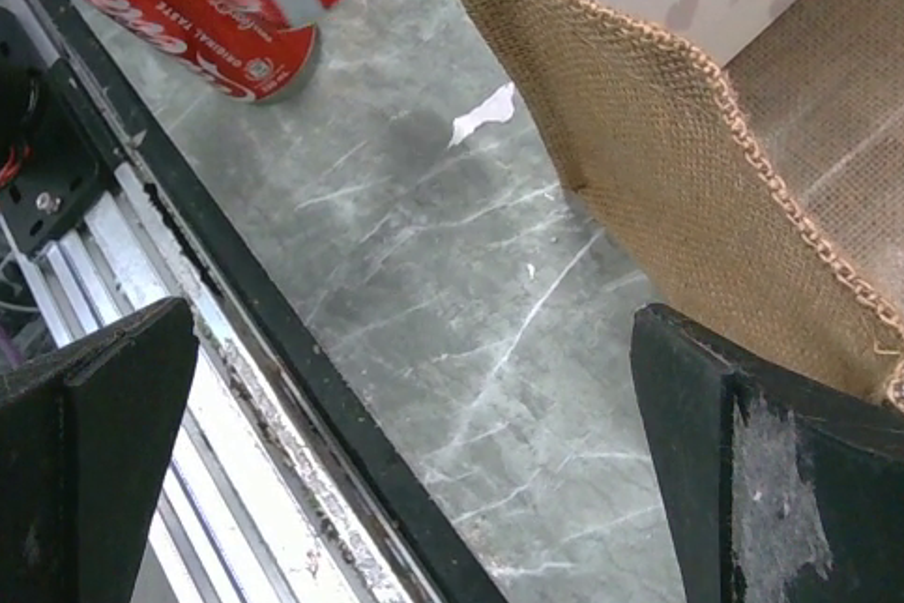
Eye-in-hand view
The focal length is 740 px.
> Current distance from fingertips to the red cola can @ (253, 60)? A rough figure will do.
Approx. 234 millimetres
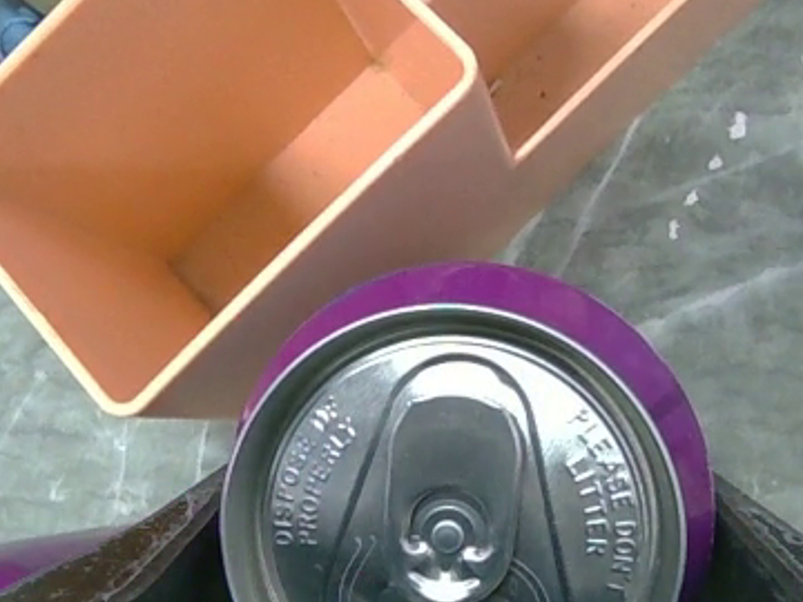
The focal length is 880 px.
> Current distance from fingertips to the purple aluminium can @ (469, 525)? A rough figure will do.
Approx. 47 millimetres
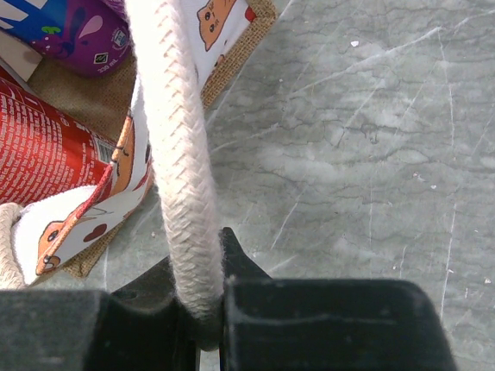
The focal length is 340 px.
> Current distance from fingertips to the purple aluminium can @ (68, 26)? A rough figure will do.
Approx. 140 millimetres
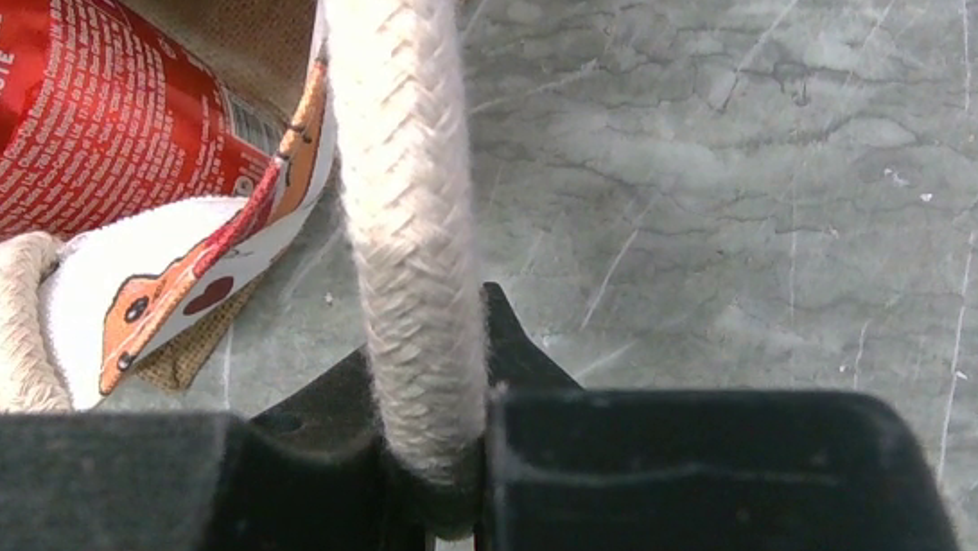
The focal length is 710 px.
> Current distance from fingertips to the red aluminium can? A rough figure will do.
Approx. 88 millimetres
